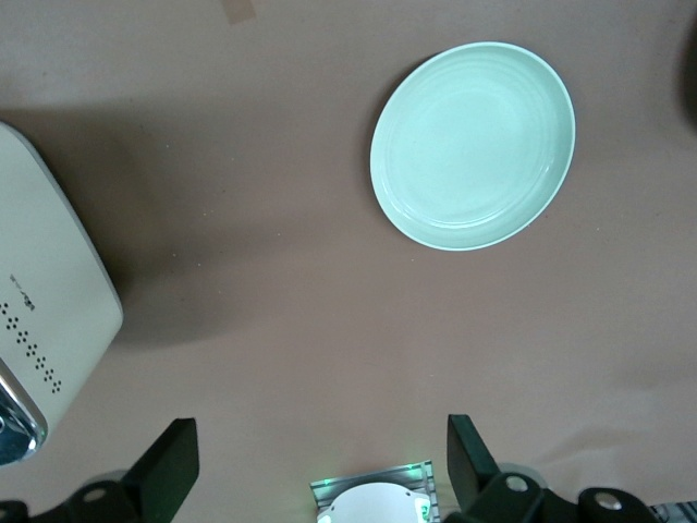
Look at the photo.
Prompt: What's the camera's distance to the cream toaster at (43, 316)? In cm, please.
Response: 34cm

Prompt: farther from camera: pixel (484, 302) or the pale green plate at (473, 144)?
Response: Pixel (484, 302)

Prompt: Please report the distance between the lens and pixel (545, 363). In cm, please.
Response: 58cm

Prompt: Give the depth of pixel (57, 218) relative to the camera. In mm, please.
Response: 375mm

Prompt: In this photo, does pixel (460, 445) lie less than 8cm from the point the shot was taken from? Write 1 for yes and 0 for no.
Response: 0

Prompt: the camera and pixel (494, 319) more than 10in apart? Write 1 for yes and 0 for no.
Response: 1

